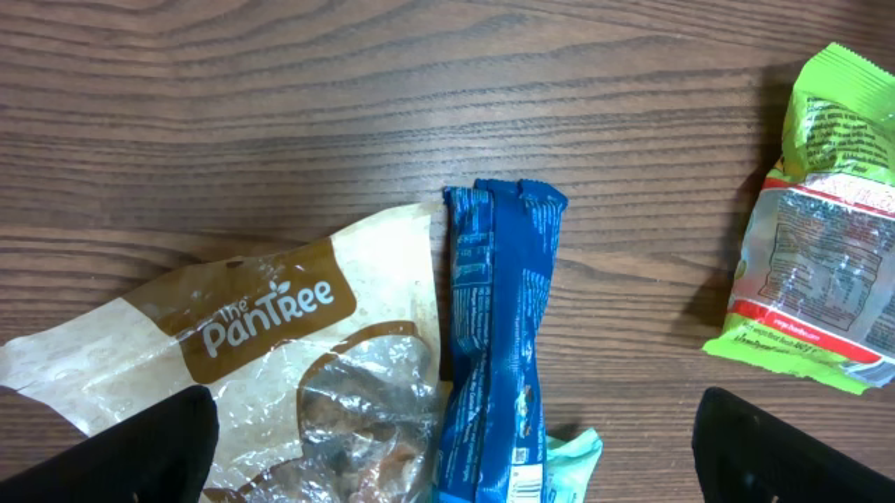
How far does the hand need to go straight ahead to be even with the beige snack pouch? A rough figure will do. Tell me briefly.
Something like 8 cm.
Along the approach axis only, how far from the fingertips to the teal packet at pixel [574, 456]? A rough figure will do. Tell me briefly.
Approximately 9 cm.
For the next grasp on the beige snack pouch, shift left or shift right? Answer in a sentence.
I'm going with left.
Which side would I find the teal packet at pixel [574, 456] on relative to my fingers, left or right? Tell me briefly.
Going by the photo, right.
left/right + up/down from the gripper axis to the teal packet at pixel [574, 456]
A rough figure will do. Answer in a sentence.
Move the gripper 7 cm right and 13 cm down.
